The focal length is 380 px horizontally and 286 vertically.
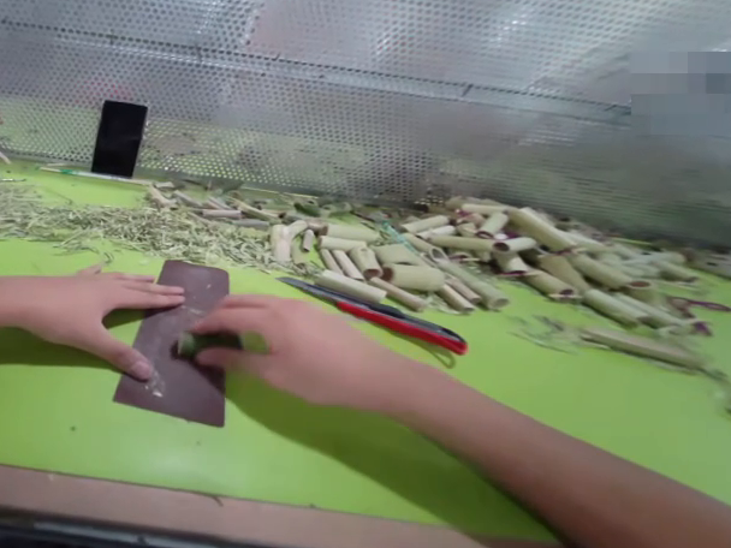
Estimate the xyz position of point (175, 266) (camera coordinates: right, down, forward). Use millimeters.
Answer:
(-185, -3, 401)

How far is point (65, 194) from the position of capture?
0.438 metres

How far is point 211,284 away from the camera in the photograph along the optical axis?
15.89 inches

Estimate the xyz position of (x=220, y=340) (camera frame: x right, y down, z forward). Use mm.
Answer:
(-102, 76, 315)

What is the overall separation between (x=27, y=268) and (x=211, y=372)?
218 mm

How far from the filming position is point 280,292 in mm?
451

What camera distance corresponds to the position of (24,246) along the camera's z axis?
0.307 metres

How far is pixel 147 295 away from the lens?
0.304m

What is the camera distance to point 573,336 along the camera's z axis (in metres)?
0.601

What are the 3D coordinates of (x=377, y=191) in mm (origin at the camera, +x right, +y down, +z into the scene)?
(31, -214, 868)

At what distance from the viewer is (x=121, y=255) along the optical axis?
37.2cm

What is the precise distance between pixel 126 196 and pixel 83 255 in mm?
207

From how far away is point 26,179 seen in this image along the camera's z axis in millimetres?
428

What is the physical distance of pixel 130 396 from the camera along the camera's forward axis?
0.810 ft
